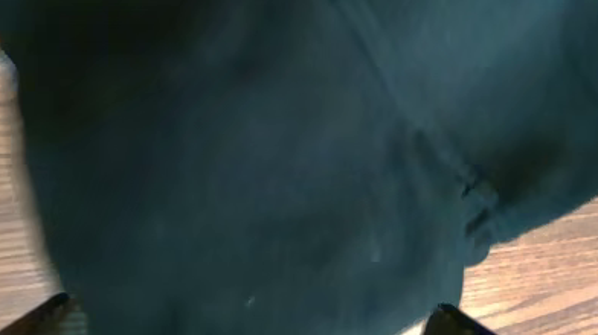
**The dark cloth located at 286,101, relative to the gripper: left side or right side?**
Right

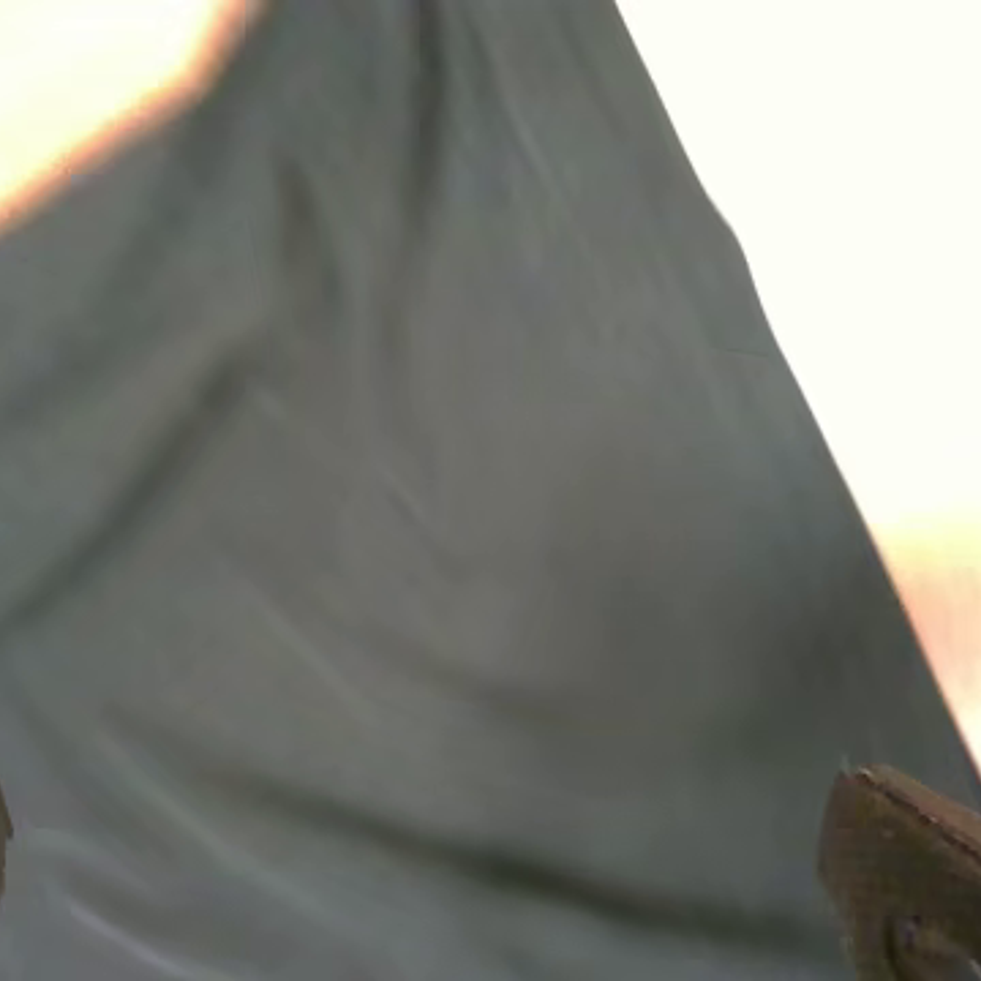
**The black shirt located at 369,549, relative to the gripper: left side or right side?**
Left

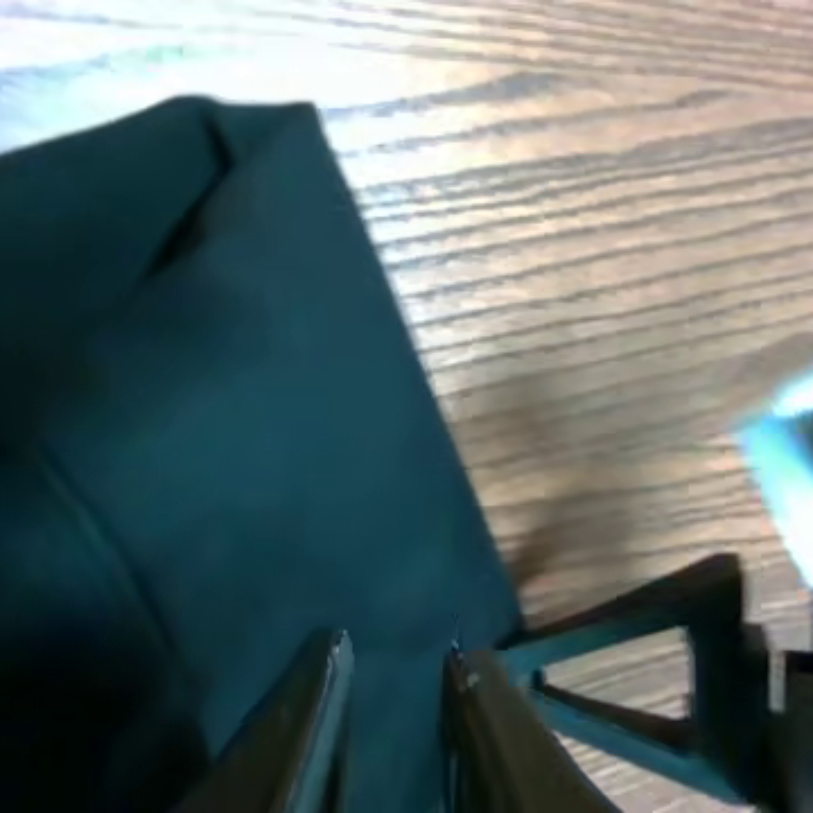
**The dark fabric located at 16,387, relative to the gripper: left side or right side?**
Left

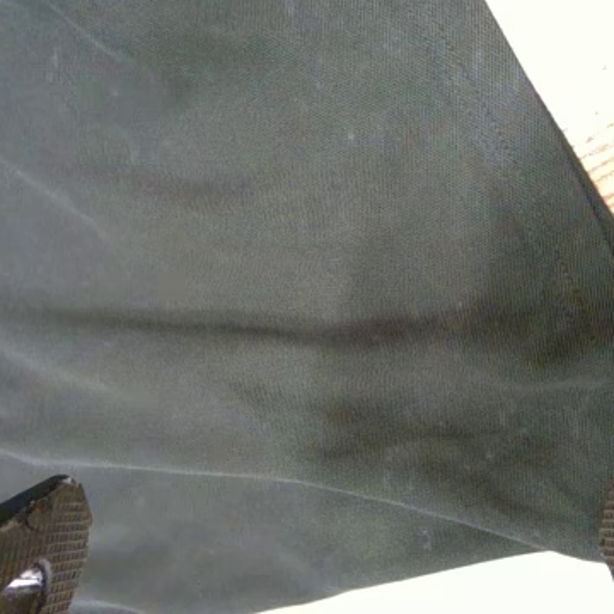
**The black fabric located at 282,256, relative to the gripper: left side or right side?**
Left

